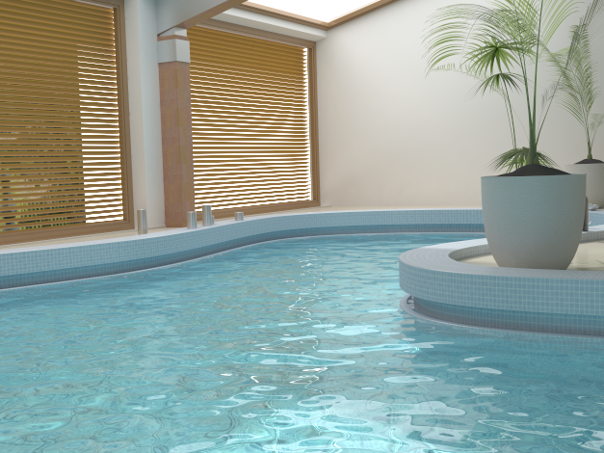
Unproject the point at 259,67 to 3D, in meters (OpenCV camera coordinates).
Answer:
(-0.72, -2.67, 14.45)

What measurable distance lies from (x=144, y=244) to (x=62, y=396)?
4917 mm

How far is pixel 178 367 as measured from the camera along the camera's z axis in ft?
14.4

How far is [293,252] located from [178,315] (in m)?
4.35

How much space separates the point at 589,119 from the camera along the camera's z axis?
44.6 ft

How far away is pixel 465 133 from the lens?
14521 millimetres

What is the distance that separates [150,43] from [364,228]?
405cm

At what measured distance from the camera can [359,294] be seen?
6.75 meters

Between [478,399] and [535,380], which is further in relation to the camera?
[535,380]

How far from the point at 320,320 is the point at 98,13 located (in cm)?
690

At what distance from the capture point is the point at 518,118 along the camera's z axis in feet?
46.2

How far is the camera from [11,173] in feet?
31.8

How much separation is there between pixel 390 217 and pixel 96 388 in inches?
348

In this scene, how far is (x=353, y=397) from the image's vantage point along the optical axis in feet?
12.3

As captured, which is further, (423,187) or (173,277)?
(423,187)

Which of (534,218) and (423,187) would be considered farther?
(423,187)

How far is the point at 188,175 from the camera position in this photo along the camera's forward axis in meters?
11.4

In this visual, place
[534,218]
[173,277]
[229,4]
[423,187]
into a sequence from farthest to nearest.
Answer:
[423,187]
[229,4]
[173,277]
[534,218]

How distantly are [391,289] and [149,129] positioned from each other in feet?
17.4

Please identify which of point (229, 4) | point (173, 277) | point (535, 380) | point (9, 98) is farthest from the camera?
point (229, 4)

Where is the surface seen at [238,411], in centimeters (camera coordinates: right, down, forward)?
(-27, 78, 357)

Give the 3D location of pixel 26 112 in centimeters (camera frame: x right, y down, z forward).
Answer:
(-325, -135, 989)

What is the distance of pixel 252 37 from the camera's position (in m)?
13.9
